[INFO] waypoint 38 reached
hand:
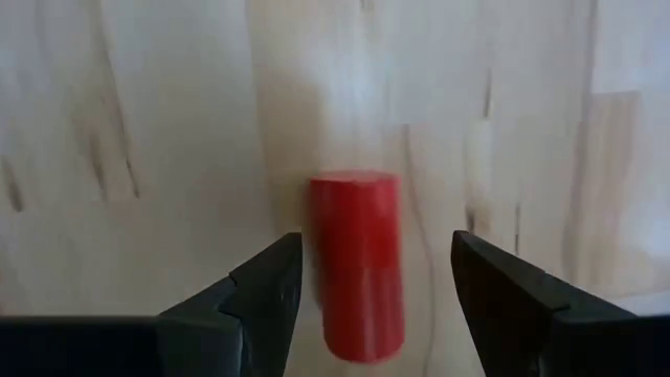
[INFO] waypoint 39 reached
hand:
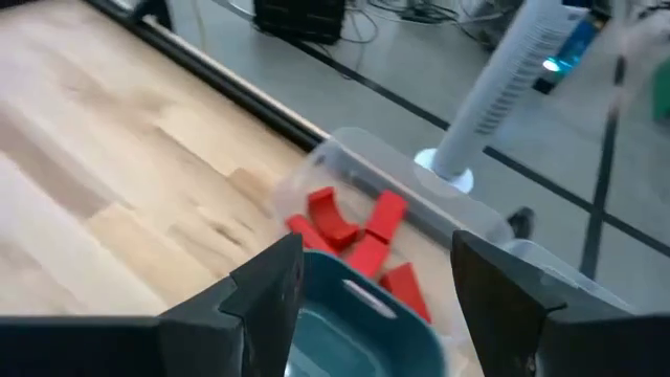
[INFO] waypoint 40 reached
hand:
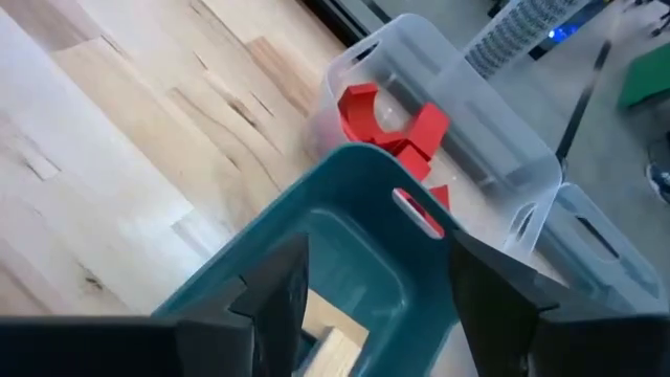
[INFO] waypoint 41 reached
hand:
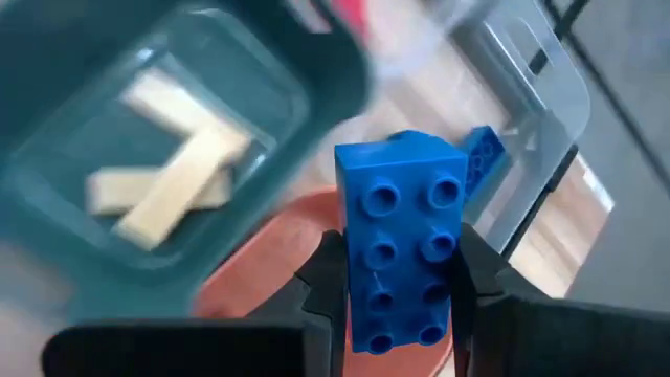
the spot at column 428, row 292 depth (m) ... 0.080
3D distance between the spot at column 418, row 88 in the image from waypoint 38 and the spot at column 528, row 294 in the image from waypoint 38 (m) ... 0.082
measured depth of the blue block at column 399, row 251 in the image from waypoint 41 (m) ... 0.083
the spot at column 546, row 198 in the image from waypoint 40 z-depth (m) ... 0.292
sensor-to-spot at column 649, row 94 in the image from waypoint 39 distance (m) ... 2.634
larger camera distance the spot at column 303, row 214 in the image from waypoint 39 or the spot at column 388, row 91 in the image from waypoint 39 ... spot at column 388, row 91 in the image from waypoint 39
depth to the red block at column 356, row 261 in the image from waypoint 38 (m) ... 0.111
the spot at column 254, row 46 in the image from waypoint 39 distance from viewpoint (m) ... 2.069
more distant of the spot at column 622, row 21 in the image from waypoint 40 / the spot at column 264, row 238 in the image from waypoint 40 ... spot at column 622, row 21 in the image from waypoint 40
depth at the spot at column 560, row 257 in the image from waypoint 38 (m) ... 0.147
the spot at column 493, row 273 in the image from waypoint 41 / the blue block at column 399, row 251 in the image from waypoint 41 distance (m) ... 0.022
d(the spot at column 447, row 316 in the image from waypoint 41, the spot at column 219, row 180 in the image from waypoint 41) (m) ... 0.189
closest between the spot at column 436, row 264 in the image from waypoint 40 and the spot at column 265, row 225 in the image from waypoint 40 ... spot at column 265, row 225 in the image from waypoint 40
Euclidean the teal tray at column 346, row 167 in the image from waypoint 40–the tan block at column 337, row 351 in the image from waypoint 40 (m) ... 0.117
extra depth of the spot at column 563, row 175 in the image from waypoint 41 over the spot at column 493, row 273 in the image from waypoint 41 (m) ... 0.307
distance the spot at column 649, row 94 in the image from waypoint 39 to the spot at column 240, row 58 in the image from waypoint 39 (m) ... 3.076
